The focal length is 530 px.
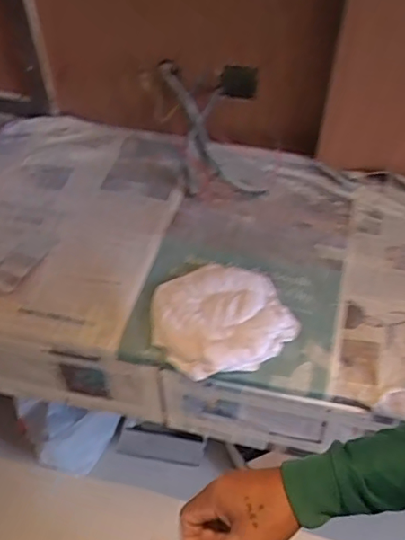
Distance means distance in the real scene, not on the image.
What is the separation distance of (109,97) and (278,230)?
1.514ft

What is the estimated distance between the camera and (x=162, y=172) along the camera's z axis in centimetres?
101.4

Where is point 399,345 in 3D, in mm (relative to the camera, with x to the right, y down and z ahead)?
(274, 105, 715)

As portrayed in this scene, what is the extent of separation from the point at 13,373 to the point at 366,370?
1.827 ft

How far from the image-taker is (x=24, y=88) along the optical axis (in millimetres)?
1067

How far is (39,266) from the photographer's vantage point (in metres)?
0.833

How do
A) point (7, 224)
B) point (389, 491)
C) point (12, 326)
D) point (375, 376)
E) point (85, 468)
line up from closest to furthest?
point (389, 491)
point (375, 376)
point (12, 326)
point (7, 224)
point (85, 468)

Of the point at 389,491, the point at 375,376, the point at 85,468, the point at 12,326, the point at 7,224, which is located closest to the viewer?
the point at 389,491

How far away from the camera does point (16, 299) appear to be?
0.791 metres

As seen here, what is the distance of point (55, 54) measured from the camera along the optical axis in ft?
3.476

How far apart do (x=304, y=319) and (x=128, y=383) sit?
281 millimetres

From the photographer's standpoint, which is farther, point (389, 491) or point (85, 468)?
point (85, 468)

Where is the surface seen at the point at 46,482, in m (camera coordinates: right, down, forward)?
(-0.440, 0.598, 1.448)

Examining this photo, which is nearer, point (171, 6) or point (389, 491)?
point (389, 491)

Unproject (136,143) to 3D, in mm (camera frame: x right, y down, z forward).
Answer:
(-123, -235, 1022)

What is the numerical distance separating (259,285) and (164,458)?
2.362 feet

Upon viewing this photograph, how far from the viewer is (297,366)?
0.703 metres

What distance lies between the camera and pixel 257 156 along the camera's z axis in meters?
0.992

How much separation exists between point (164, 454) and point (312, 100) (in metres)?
0.895

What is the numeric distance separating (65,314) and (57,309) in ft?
0.047

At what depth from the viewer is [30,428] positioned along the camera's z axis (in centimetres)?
134.2

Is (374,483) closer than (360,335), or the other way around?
(374,483)

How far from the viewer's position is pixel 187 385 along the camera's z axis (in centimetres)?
74.2
